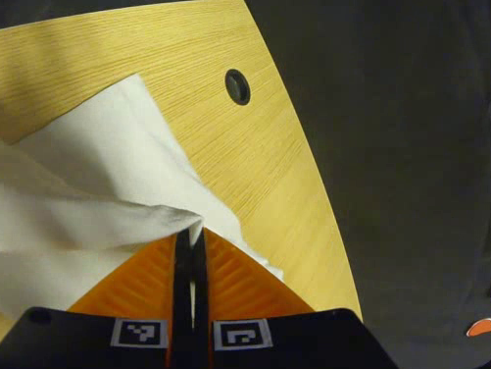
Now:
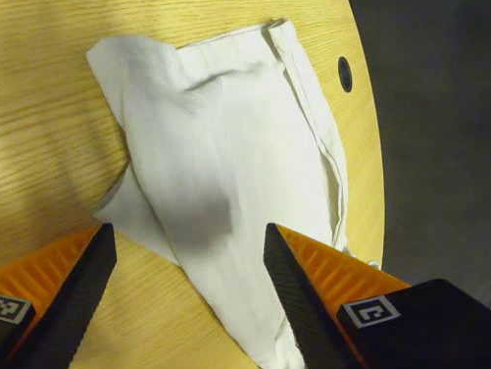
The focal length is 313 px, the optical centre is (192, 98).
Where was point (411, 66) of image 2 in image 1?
[319, 61]
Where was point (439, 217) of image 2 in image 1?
[392, 212]
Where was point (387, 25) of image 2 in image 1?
[286, 23]
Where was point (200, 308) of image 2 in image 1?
hidden
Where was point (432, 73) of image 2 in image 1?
[343, 64]
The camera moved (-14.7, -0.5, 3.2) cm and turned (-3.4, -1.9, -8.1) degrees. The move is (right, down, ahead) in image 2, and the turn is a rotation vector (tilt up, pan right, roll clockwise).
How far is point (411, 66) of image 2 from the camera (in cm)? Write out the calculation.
Same point in image 1: (319, 61)
Lens distortion: too large to triangulate
Depth by eye ≈ 46.1 cm
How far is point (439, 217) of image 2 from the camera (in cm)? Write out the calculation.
Same point in image 1: (392, 212)
Lens distortion: too large to triangulate
Depth by eye ≈ 46.1 cm
